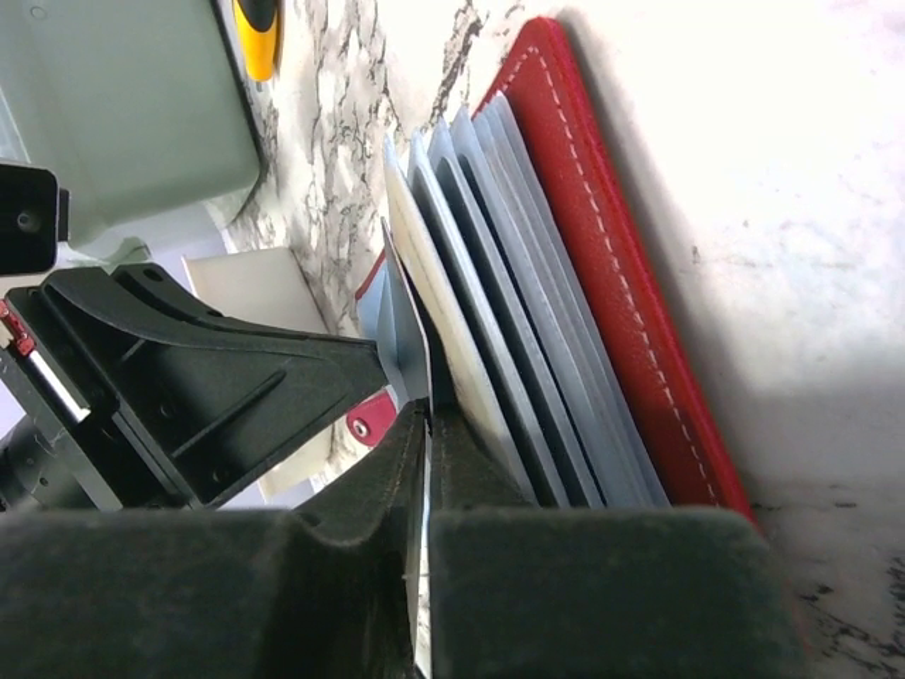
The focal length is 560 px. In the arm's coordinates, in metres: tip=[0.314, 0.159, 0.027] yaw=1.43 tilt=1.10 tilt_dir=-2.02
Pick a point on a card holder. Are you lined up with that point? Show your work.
Card holder: at (539, 78)
Going straight down, the gripper lands at: (486, 397)
Gap right in the image ≈ 0.026 m
Gap up in the image ≈ 0.086 m
Image right, in the arm's axes = (cos(yaw), sin(yaw)) = (cos(1.43), sin(1.43)) = (0.140, 0.990)
Image up, in the arm's axes = (-sin(yaw), cos(yaw)) = (-0.990, 0.140)
Move = gap right × image right + gap up × image up = 0.026 × (0.140, 0.990) + 0.086 × (-0.990, 0.140) = (-0.081, 0.038) m
Goal = tip + move = (0.314, 0.159) + (-0.081, 0.038) = (0.233, 0.197) m
Length of the move = √((-0.081)² + 0.038²) = 0.089 m
Lined up (within 0.02 m)? 0.089 ≥ 0.02, so no
